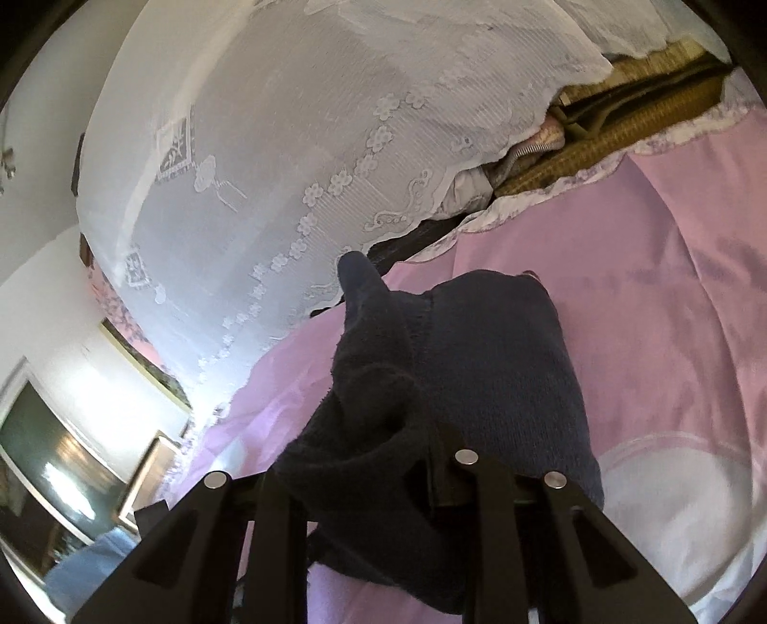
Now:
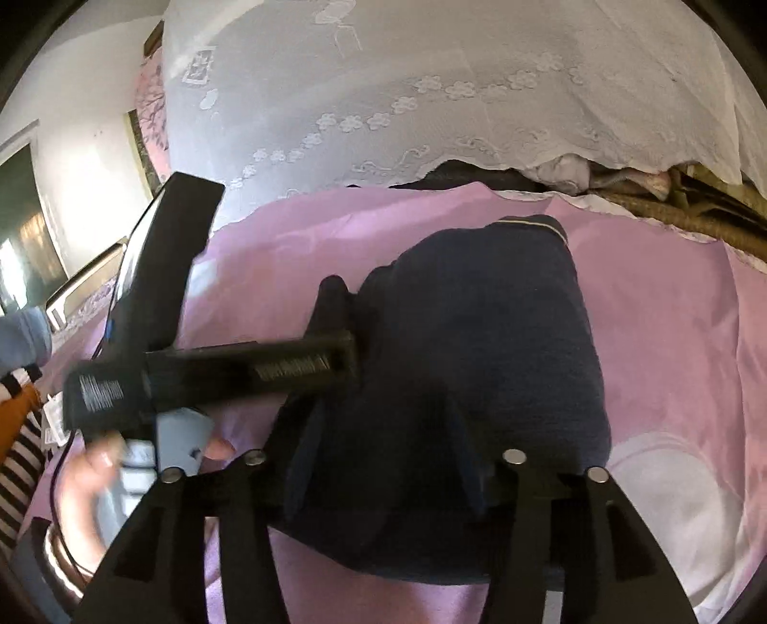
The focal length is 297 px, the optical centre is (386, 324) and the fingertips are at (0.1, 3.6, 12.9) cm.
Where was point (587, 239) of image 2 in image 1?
[507, 258]
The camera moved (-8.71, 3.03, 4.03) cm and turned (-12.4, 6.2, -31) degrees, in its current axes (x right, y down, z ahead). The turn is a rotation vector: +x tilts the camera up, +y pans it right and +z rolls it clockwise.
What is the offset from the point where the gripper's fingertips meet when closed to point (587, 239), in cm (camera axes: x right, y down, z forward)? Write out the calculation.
Same point in image 1: (507, 258)
Lens distortion: too large to triangulate
Estimated depth ≈ 24.3 cm
Right of the camera ≈ 20.6 cm
Down from the camera ≈ -8.7 cm
From the fingertips = (right, down, depth) − fingertips = (20.6, -8.7, 24.3) − (0.1, 3.6, 12.9) = (20.5, -12.3, 11.4) cm
Between the fingers? no
